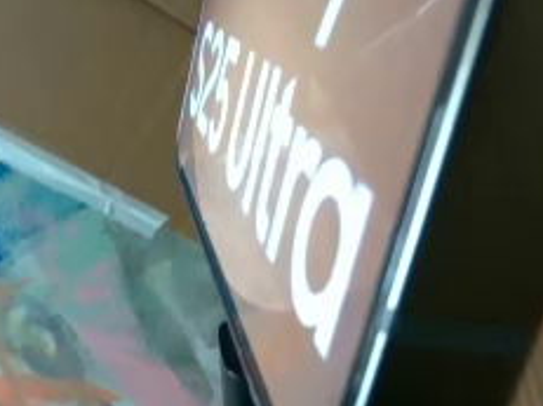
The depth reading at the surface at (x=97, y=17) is 75.5 cm.
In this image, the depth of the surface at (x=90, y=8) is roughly 75.0 cm.
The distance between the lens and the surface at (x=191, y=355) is 98.4 cm.
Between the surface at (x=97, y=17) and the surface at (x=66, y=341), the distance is 43.5 cm.
